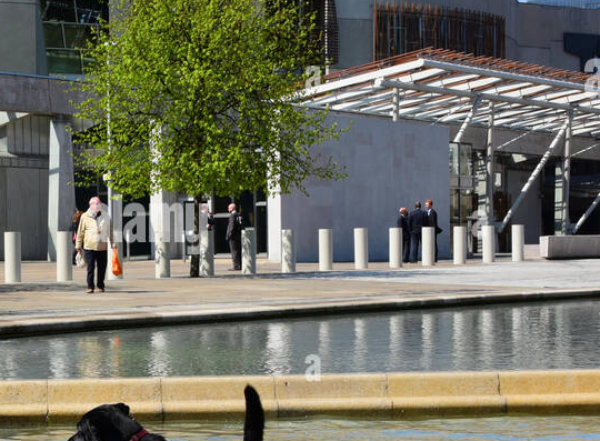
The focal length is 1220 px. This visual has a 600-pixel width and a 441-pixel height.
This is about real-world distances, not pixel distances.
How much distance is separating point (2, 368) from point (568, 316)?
9.92m

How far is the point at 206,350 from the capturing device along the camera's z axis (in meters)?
13.9

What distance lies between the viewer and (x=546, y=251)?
41.9m

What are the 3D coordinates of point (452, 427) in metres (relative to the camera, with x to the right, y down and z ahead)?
(1.22, 1.67, 9.98)

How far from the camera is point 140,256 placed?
46.5m

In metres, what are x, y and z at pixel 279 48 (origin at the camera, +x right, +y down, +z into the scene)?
(-0.54, -4.37, 31.38)

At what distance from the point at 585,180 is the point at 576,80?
103 feet

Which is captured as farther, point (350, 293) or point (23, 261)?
point (23, 261)

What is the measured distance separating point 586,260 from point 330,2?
2057 cm

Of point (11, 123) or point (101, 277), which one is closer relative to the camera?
point (101, 277)

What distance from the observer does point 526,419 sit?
1033cm

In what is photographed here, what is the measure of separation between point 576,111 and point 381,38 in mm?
14942

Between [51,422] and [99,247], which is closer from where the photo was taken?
[51,422]

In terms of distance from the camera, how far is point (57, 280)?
27.6 m

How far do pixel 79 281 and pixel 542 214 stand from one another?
131ft

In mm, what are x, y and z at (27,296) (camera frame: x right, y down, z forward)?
(-5059, 1398, 22269)

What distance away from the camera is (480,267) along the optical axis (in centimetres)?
3563

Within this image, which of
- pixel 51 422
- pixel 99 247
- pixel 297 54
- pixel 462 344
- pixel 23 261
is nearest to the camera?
pixel 51 422

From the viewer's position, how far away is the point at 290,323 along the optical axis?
1752 cm

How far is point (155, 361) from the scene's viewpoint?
42.0ft

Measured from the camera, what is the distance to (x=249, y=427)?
17.5 ft

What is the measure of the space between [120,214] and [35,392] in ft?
110

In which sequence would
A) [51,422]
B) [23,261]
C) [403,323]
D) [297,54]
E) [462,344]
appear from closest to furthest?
[51,422] < [462,344] < [403,323] < [297,54] < [23,261]
